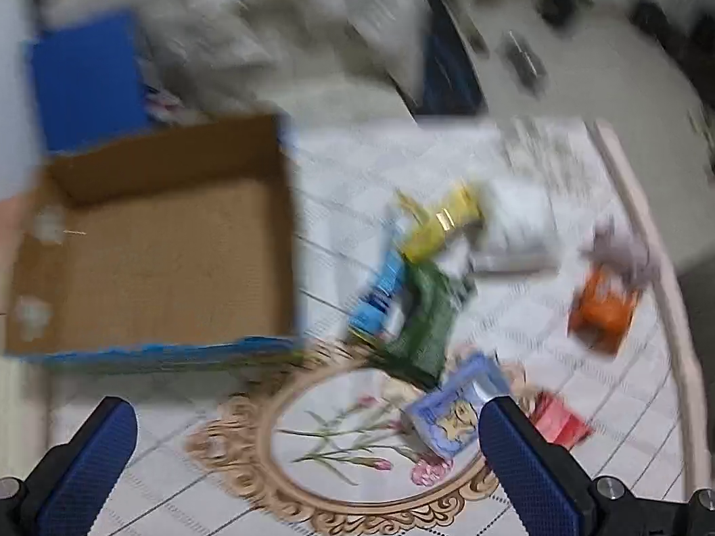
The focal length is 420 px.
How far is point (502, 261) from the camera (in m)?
0.422
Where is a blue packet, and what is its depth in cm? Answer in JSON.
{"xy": [444, 415], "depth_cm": 36.9}
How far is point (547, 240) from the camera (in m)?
0.407
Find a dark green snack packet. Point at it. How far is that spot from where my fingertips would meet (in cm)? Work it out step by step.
Where the fingertips would meet: at (306, 385), depth: about 13.1 cm
Dark green snack packet: at (414, 357), depth: about 39.1 cm
Ahead = object depth - fingertip depth = 39.1 - 13.1 = 26.0 cm
Right of the fingertips: about 10.5 cm
Down from the fingertips: about 4.4 cm
Straight-line distance = sqrt(ahead^2 + right^2 + down^2) = sqrt(26.0^2 + 10.5^2 + 4.4^2) = 28.4 cm
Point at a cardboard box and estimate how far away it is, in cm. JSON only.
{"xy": [155, 253], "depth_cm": 48.8}
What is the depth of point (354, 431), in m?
0.399
